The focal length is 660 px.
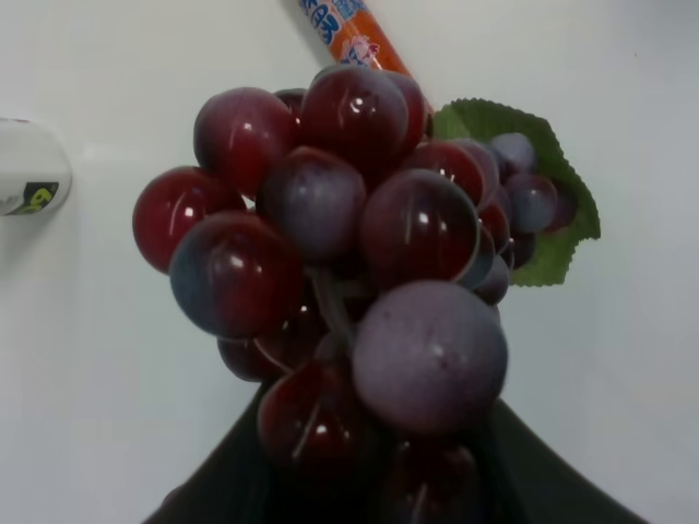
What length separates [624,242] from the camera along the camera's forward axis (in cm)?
34.1

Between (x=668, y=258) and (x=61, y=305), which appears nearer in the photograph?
(x=668, y=258)

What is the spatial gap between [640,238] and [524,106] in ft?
0.292

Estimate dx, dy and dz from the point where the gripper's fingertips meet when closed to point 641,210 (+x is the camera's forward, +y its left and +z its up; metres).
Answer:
(0.217, -0.141, 0.055)

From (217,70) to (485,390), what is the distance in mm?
343

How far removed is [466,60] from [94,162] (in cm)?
23.2

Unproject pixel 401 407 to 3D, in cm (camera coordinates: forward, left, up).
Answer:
(8.0, -0.6, -1.7)

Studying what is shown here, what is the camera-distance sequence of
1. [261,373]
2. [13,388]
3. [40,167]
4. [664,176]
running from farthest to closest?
[13,388] → [40,167] → [664,176] → [261,373]

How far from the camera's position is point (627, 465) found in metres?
0.352

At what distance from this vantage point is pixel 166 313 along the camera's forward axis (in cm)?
41.3

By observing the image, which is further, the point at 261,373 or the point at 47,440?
the point at 47,440

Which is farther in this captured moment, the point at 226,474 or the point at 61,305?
the point at 61,305

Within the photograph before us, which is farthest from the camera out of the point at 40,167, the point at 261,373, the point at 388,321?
the point at 40,167

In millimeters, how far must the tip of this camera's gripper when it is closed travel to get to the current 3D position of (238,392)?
300

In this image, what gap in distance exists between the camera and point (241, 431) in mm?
95

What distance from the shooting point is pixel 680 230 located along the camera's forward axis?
1.095 ft

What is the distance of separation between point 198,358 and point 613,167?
26.0 cm

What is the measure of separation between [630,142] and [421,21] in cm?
12.4

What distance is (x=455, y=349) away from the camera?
0.080m

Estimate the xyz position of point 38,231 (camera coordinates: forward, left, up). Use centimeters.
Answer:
(43.1, 20.1, 2.0)

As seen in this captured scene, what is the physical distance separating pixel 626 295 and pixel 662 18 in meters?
0.137

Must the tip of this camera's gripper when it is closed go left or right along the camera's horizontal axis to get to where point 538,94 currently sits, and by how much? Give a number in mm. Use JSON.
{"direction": "right", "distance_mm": 92}

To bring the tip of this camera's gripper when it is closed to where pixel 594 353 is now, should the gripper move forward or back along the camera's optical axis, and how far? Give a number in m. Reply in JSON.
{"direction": "forward", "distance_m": 0.230}

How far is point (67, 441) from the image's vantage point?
1.454 ft

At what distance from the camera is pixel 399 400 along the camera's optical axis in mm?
80

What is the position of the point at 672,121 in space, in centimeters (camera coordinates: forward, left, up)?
(32.9, -15.6, 6.9)

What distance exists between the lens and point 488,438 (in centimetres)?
9.1
